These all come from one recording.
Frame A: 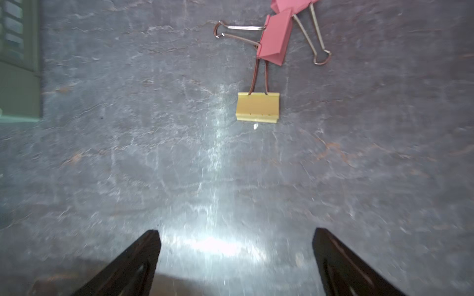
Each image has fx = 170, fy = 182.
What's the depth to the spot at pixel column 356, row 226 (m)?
Maybe 0.203 meters.
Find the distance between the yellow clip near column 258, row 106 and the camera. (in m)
The camera is 0.198 meters from the yellow clip near column 258, row 106.
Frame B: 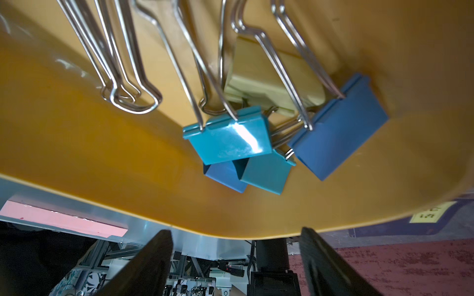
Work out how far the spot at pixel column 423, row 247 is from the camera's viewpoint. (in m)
Roughly 0.380 meters.
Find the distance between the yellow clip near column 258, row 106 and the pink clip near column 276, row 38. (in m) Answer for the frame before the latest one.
About 0.077 meters apart.
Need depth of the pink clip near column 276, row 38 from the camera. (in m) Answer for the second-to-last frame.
I'd estimate 0.195 meters.
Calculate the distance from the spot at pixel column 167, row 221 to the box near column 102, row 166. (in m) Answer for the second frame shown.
Estimated: 0.056 meters.
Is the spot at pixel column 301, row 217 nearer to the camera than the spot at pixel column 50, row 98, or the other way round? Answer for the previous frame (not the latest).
The spot at pixel column 301, row 217 sits closer.
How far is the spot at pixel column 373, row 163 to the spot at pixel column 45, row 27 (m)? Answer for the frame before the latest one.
Around 0.501 meters, point to point.
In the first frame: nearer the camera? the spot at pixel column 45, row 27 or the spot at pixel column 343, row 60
The spot at pixel column 343, row 60, by the look of it.
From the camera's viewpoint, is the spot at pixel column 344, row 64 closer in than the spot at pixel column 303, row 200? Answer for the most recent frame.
yes
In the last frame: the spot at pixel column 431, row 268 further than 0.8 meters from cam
no
